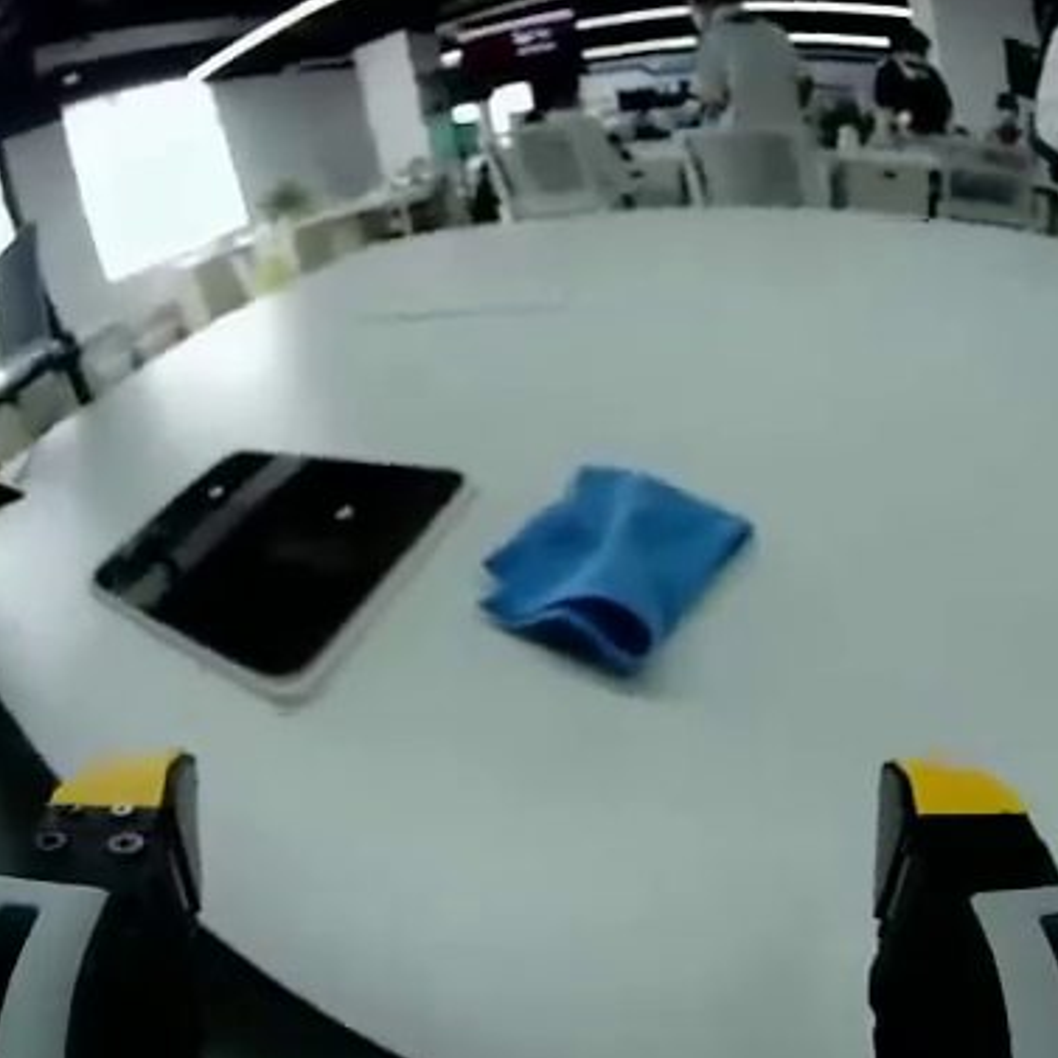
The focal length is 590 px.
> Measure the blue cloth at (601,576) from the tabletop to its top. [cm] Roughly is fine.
3 cm.
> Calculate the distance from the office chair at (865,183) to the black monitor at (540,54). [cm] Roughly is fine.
168 cm.
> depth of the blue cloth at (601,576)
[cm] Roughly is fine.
21 cm.
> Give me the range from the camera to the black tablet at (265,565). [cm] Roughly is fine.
30 cm.
